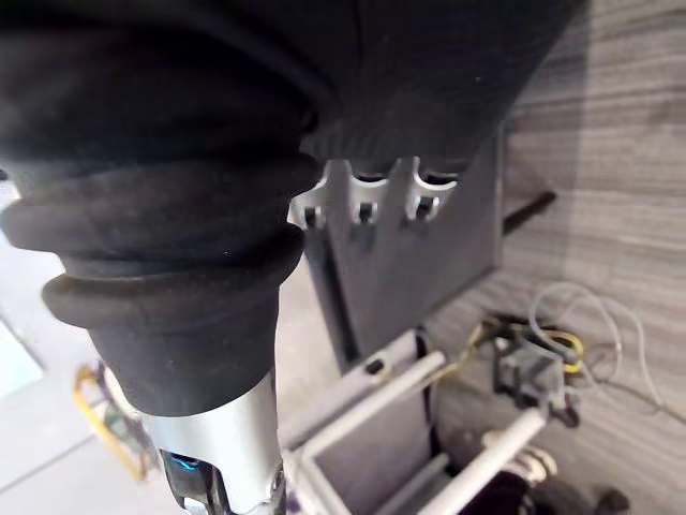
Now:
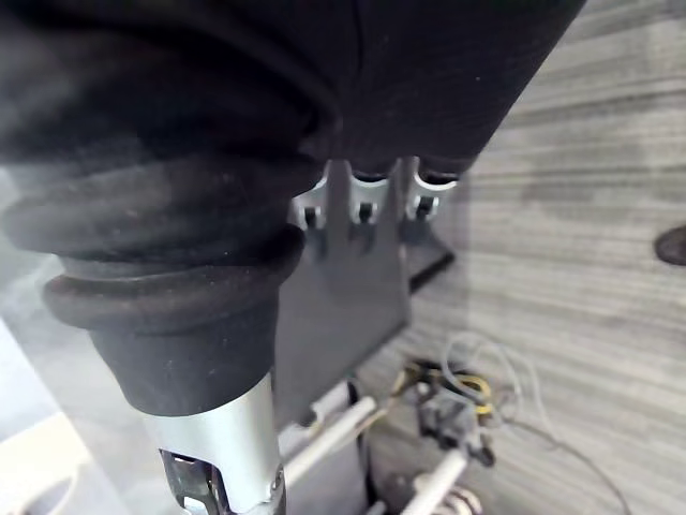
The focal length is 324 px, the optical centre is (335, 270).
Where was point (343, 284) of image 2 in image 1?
[434, 216]
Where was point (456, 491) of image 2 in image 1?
[530, 450]
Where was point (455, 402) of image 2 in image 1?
[539, 359]
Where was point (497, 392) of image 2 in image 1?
[592, 349]
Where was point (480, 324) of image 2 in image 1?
[579, 274]
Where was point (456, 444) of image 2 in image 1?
[535, 403]
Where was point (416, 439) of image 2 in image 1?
[489, 395]
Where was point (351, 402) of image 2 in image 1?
[418, 356]
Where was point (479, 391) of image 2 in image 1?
[570, 347]
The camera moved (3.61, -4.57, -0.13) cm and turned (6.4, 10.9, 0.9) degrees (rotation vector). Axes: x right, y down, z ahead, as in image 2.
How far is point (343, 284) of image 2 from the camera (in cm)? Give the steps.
Match in image 1: (434, 216)
Lens distortion: small
Corrected for the turn = (434, 216) rotated by (-6.4, -10.9, -0.9) degrees = (368, 253)
Shift in y = 253 − 284 = -31 px
Pixels from centre = 253 − 270 = -17 px
Depth = (focal length × move down − pixels from centre × move ahead) ÷ shift = (324 × (-4.57) − (-17) × (-0.13)) ÷ (-31) = (-1480.68 − 2.21) ÷ (-31) = -1482.89 ÷ (-31) = 47.8 cm
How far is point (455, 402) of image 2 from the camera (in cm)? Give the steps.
Match in image 1: (539, 359)
Lens distortion: small
Corrected for the turn = (539, 359) rotated by (-6.4, -10.9, -0.9) degrees = (468, 386)
Shift in y = 386 − 402 = -16 px
Pixels from centre = 386 − 270 = 116 px
Depth = (focal length × move down − pixels from centre × move ahead) ÷ shift = (324 × (-4.57) − 116 × (-0.13)) ÷ (-16) = (-1480.68 − (-15.08)) ÷ (-16) = -1465.6 ÷ (-16) = 91.6 cm
